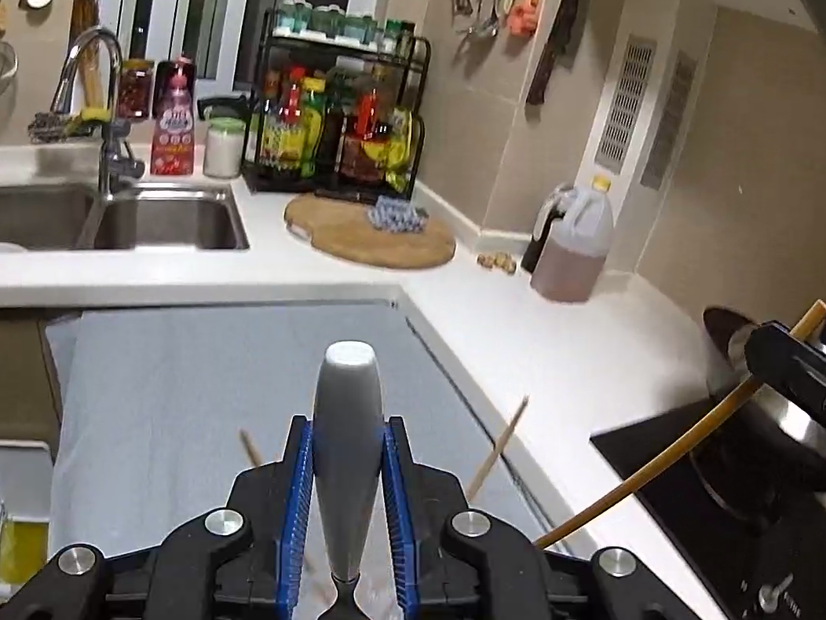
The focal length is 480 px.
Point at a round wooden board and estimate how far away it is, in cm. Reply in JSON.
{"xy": [338, 229], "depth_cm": 90.9}
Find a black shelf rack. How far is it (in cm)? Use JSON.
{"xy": [319, 51], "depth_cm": 105.8}
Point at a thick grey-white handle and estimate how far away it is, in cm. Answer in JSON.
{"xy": [350, 395], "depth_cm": 10.1}
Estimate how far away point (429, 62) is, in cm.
108.7
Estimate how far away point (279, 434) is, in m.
0.532
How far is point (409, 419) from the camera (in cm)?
59.0
